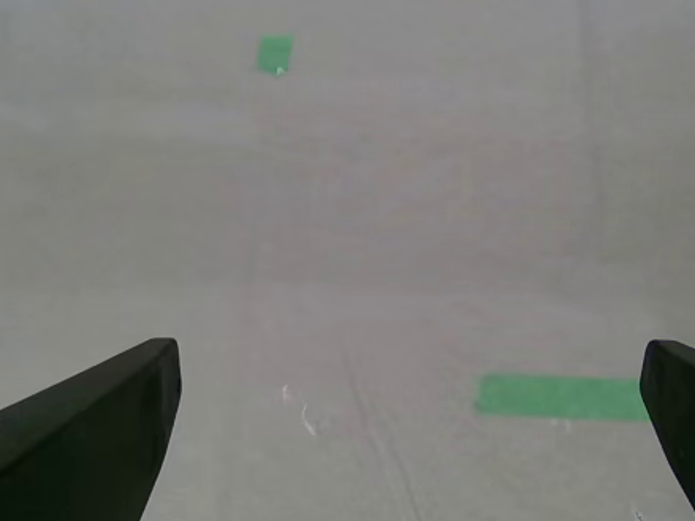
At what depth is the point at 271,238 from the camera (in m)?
0.315

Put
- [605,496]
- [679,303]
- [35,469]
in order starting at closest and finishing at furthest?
[35,469]
[605,496]
[679,303]

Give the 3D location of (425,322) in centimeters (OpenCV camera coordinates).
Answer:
(3.7, 2.9, 29.6)

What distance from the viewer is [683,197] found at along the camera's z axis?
30.9cm

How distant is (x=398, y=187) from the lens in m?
0.319

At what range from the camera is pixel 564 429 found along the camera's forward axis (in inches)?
10.89

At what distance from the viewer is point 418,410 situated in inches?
11.16

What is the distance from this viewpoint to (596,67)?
1.098 ft

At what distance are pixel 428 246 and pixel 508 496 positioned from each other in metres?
0.121

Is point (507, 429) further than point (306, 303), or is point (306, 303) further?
point (306, 303)

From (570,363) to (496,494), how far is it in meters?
0.069

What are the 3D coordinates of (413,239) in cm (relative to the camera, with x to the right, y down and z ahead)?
(3.3, -1.0, 31.0)

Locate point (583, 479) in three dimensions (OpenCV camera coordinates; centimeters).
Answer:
(10.3, 9.6, 26.9)

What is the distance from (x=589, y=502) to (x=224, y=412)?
16.7 centimetres

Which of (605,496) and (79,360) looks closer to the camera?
(605,496)

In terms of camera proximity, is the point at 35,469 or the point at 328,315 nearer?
the point at 35,469

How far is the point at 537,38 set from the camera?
343 millimetres

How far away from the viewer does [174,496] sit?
0.914 feet

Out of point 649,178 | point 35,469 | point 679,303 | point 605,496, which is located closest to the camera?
point 35,469

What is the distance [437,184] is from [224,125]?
0.393 ft

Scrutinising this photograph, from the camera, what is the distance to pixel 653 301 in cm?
29.2

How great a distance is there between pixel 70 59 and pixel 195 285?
163 millimetres

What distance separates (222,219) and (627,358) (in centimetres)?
20.8
